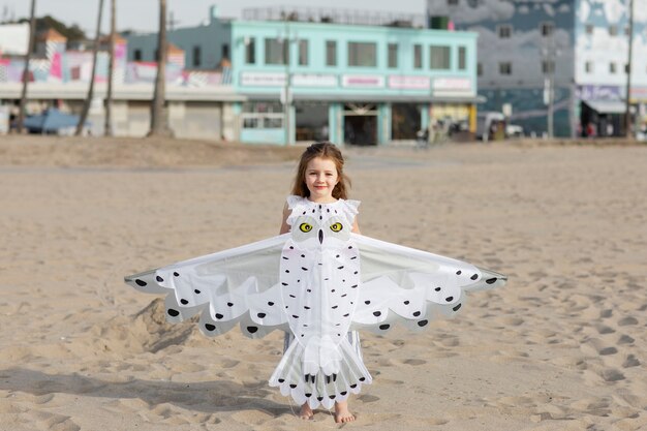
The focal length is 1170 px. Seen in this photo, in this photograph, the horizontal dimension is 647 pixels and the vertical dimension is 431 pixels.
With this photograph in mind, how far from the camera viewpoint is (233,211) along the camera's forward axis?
19875 millimetres

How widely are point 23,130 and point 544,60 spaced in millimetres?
37922

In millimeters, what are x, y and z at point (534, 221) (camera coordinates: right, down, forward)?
(3216, 94, 17844)

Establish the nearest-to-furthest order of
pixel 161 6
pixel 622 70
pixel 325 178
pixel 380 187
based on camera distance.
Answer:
pixel 325 178 → pixel 380 187 → pixel 161 6 → pixel 622 70

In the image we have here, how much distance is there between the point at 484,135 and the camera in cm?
6525

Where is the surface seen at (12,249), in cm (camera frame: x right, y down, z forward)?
(-368, 40, 1391)

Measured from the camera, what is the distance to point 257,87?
2373 inches

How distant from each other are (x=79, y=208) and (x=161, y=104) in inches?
866

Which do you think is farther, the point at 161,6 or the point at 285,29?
the point at 285,29

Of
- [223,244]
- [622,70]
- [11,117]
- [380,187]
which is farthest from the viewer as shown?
[622,70]

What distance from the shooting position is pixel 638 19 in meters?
78.8

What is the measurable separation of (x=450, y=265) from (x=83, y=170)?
87.6 ft

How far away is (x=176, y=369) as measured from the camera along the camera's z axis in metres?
7.36

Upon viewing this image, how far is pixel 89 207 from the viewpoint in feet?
66.4

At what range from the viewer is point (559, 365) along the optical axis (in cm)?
748

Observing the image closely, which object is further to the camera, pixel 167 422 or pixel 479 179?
pixel 479 179

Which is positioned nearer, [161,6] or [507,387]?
[507,387]

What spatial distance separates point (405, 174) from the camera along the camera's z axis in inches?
1230

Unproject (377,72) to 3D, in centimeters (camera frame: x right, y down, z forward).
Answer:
(299, -786, 6462)

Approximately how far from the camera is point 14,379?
711 centimetres

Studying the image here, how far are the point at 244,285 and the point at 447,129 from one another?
2226 inches

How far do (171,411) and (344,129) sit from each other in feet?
189

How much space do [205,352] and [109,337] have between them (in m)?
1.04
